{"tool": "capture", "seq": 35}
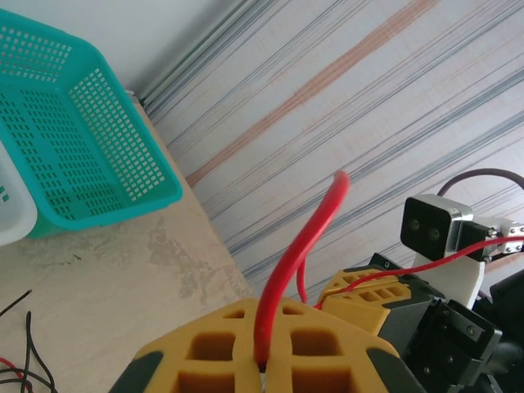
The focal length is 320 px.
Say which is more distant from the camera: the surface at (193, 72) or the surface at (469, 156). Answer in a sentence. Comparing the surface at (469, 156) and the surface at (193, 72), the more distant object is the surface at (193, 72).
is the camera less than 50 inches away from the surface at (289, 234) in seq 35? yes
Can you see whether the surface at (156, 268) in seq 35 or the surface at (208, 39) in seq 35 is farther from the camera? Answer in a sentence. Of the surface at (156, 268) in seq 35 and the surface at (208, 39) in seq 35, the one farther from the camera is the surface at (208, 39) in seq 35.
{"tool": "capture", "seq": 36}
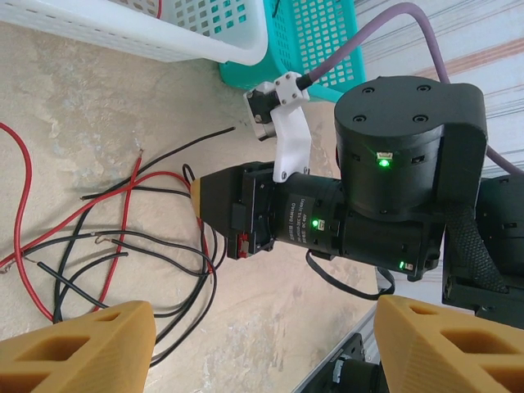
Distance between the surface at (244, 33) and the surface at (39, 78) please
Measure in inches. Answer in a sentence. The 3D distance between the surface at (244, 33) and the surface at (39, 78) comes to 6.9 inches.
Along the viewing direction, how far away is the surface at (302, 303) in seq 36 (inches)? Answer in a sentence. The surface at (302, 303) in seq 36 appears at a camera distance of 18.9 inches.
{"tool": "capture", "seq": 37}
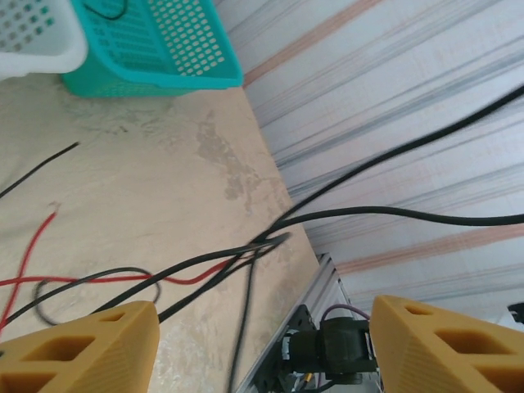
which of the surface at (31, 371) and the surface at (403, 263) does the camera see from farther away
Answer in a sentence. Of the surface at (31, 371) and the surface at (403, 263), the more distant from the viewpoint is the surface at (403, 263).
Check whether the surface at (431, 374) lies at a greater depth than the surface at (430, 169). no
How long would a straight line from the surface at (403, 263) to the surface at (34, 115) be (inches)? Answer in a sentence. The direct distance between the surface at (403, 263) and the surface at (34, 115) works out to 29.0 inches.
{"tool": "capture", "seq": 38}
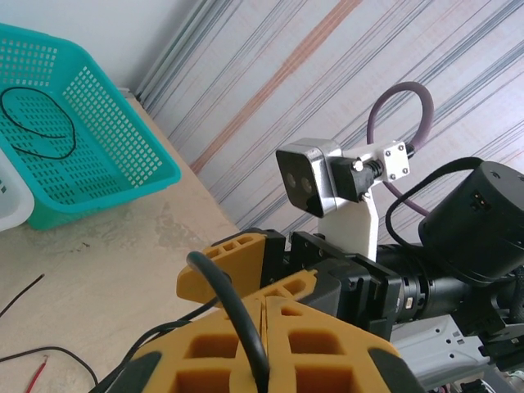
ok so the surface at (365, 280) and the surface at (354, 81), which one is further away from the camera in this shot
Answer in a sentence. Out of the surface at (365, 280) and the surface at (354, 81), the one further from the camera is the surface at (354, 81).
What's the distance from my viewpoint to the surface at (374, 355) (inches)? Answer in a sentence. From the viewpoint of this photo, the surface at (374, 355) is 2.4 inches away.
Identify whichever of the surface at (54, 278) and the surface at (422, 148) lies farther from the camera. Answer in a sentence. Depth comparison of the surface at (54, 278) and the surface at (422, 148): the farther is the surface at (422, 148).
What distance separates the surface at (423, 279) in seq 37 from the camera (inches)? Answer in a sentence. In camera coordinates, the surface at (423, 279) in seq 37 has a depth of 28.4 inches.
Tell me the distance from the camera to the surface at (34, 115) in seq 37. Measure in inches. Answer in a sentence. The estimated depth of the surface at (34, 115) in seq 37 from the camera is 12.8 inches.
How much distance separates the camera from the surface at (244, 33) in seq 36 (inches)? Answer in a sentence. The surface at (244, 33) in seq 36 is at a depth of 11.8 inches.
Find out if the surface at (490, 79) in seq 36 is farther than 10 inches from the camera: yes
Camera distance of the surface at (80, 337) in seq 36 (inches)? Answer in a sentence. The camera sees the surface at (80, 337) in seq 36 at a depth of 2.8 inches.
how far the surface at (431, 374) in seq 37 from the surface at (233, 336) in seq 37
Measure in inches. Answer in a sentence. In the real scene, the surface at (431, 374) in seq 37 and the surface at (233, 336) in seq 37 are separated by 16.9 inches, point to point.
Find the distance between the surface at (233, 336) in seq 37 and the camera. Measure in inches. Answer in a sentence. The surface at (233, 336) in seq 37 has a depth from the camera of 17.7 inches.
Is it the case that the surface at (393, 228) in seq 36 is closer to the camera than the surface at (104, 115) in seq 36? yes
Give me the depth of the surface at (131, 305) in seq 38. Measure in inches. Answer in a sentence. From where the picture was taken, the surface at (131, 305) in seq 38 is about 18.8 inches away.
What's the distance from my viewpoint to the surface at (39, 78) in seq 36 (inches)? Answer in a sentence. The z-distance from the camera to the surface at (39, 78) in seq 36 is 9.6 inches.
